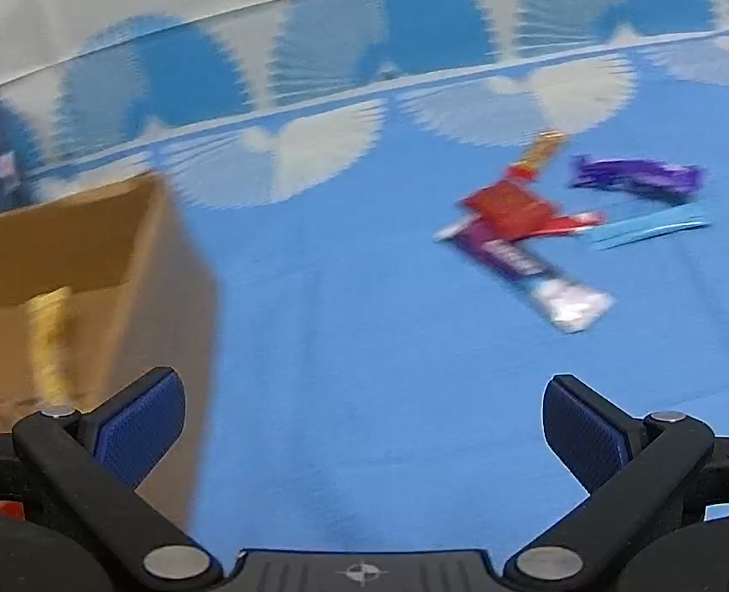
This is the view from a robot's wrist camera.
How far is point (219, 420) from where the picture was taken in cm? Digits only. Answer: 45.5
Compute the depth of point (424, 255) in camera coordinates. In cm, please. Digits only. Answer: 52.5
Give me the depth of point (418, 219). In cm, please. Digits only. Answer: 56.1
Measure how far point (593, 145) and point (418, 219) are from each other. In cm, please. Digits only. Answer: 18.8
